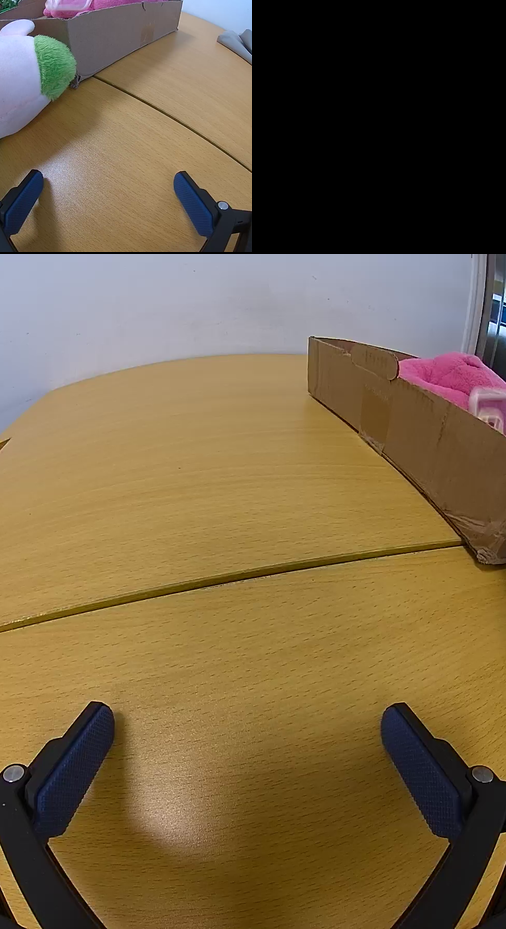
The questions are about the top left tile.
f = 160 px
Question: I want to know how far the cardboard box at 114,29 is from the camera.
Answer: Approximately 6.5 in

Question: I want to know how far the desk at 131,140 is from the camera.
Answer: Approximately 5.3 in

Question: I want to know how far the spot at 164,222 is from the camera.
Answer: Approximately 3.7 in

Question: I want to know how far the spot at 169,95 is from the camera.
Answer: Approximately 6.9 in

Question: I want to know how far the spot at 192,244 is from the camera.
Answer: Approximately 3.3 in

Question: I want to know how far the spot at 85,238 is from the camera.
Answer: Approximately 3.3 in

